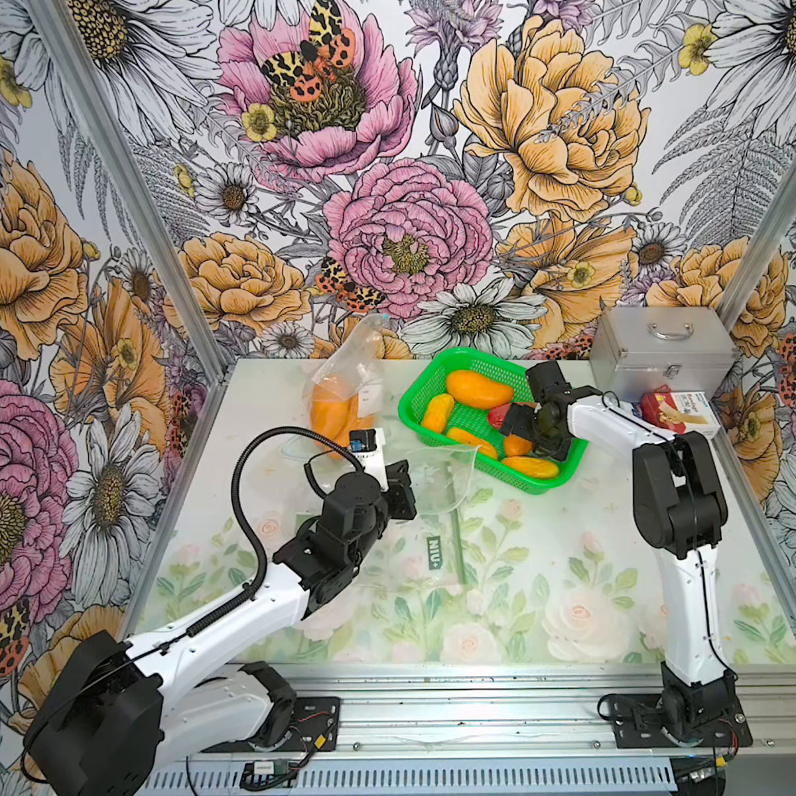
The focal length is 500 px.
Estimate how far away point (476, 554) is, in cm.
93.3
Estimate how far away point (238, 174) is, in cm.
91.4
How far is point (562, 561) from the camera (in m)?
0.93
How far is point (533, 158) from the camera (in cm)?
90.5
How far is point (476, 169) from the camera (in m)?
0.91
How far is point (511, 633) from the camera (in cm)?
84.8
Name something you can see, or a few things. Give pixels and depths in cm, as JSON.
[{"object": "silver metal case", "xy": [688, 349], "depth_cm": 107.7}]
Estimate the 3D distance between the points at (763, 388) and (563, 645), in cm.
66.8
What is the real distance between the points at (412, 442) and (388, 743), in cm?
54.6
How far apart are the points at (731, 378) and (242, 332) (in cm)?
114.1
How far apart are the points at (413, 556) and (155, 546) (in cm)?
51.7
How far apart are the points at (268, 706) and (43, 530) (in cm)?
41.4
